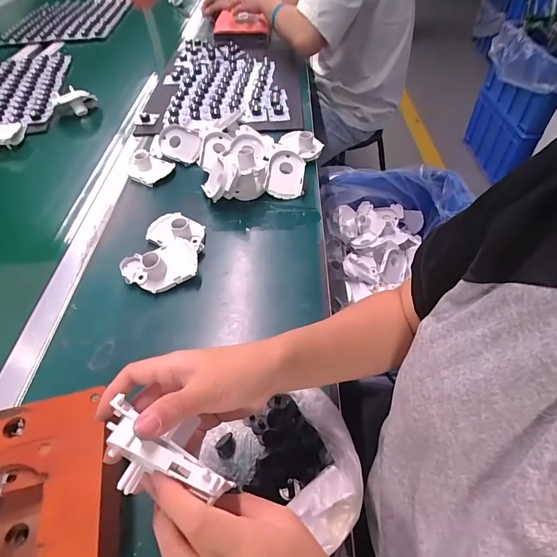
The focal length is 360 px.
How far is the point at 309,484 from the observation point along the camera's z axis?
317 mm

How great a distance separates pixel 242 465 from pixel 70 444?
0.505 ft

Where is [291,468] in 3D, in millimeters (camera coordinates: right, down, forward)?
(12, 178, 341)

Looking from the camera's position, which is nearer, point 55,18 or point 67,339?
point 67,339

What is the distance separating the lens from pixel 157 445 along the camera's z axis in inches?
8.66

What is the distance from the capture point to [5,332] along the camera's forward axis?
28.63 inches

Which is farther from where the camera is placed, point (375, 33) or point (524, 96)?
point (524, 96)

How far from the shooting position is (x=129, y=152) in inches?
27.82

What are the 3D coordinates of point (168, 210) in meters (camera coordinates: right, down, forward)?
(-0.175, -0.108, 0.579)

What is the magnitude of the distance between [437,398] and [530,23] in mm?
1597

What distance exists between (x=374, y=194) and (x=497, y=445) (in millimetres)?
746

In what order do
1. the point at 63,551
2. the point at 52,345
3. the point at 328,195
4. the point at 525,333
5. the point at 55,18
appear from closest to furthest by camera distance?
the point at 525,333, the point at 63,551, the point at 52,345, the point at 328,195, the point at 55,18

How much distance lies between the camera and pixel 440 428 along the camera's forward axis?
0.845 feet

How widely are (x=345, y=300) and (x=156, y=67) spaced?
1717 mm

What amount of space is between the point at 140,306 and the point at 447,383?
14.73 inches

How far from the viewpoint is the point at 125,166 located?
0.680 metres

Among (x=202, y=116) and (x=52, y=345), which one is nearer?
(x=52, y=345)

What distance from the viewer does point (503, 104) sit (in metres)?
1.395

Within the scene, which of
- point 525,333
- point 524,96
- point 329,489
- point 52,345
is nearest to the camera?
point 525,333

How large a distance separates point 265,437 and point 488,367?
8.43 inches

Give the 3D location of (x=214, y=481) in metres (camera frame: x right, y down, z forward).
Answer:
(-0.038, 0.120, 0.215)

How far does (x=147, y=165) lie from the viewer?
0.654 m

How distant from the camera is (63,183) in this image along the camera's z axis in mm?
818
